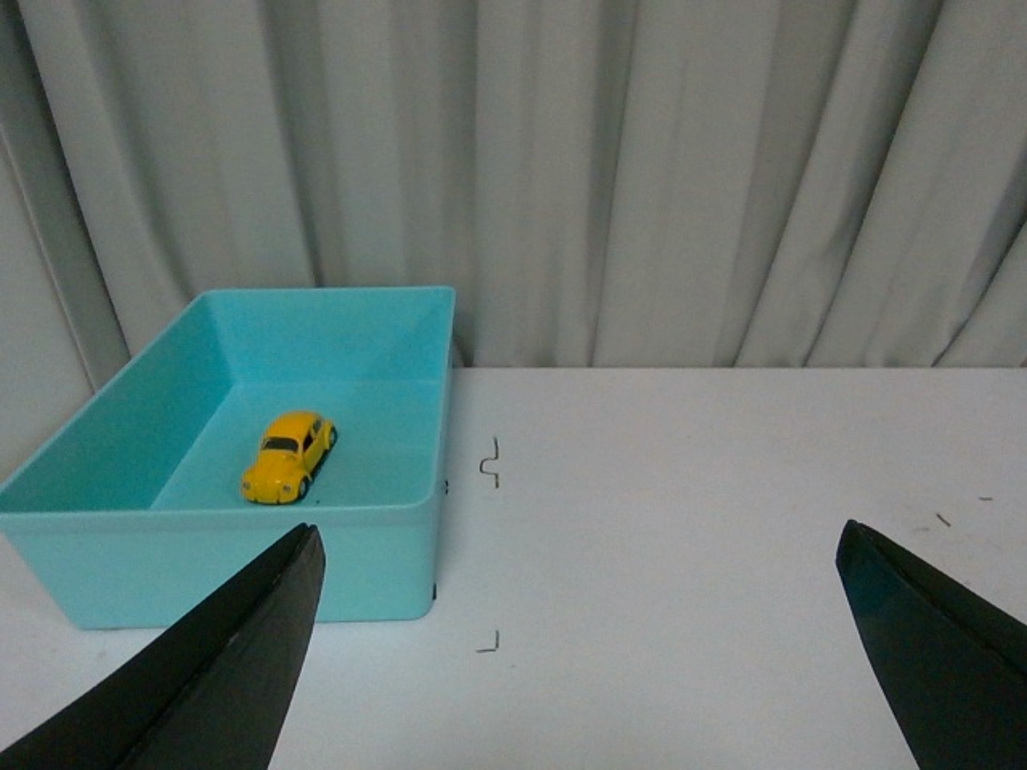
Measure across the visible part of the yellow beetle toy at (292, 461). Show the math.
Physical size ≈ 4.4 cm
Edge pixels: (262, 446), (315, 473)
Size in pixels = sqrt((315 - 262)^2 + (473 - 446)^2) = 59 px
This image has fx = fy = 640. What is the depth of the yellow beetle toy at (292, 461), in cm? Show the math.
Distance = focal length * physical size / size in pixels = 640 * 4.4 / 59 = 47.7 cm
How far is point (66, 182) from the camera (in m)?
0.545
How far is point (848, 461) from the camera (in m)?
0.553
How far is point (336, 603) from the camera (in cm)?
38.5
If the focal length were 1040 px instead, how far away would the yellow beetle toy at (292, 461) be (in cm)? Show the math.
Distance = focal length * physical size / size in pixels = 1040 * 4.4 / 59 = 77.6 cm
